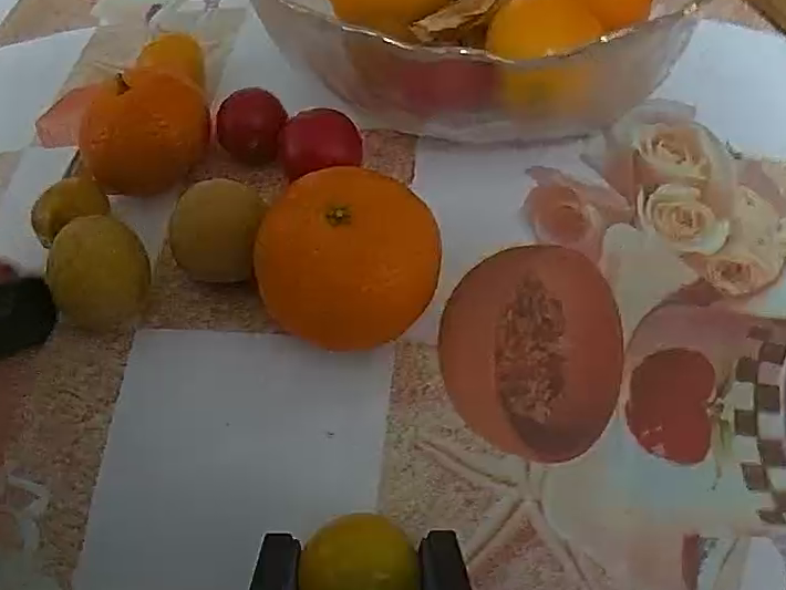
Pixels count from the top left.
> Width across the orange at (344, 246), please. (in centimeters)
3.7 centimeters
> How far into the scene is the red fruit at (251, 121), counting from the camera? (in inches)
6.4 inches
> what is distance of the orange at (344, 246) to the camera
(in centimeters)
12.6 centimeters
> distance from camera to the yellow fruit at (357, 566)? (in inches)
4.3 inches
